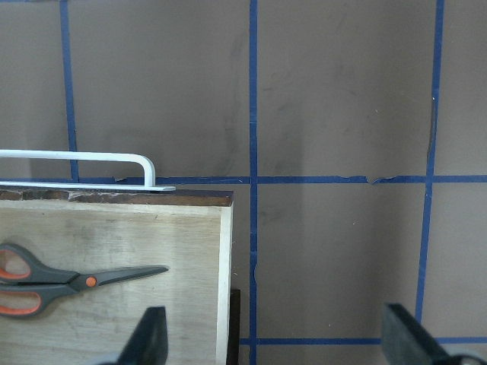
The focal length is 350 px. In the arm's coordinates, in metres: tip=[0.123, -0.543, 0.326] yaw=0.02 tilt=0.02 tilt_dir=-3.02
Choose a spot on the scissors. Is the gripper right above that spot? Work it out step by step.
Scissors: pixel (42, 283)
Spot straight below the gripper: (259, 202)
Error right in the image ≈ -0.224 m
Error up in the image ≈ -0.061 m
Image right, in the arm's axes = (cos(yaw), sin(yaw)) = (cos(0.02), sin(0.02)) = (1.000, 0.020)
Image up, in the arm's axes = (-sin(yaw), cos(yaw)) = (-0.020, 1.000)
Move = error right × image right + error up × image up = -0.224 × (1.000, 0.020) + (-0.061) × (-0.020, 1.000) = (-0.223, -0.065) m
Goal = tip + move = (0.123, -0.543) + (-0.223, -0.065) = (-0.100, -0.608) m
Distance to move = √((-0.223)² + (-0.065)²) = 0.232 m
Lined up (within 0.02 m)? 0.232 ≥ 0.02, so no
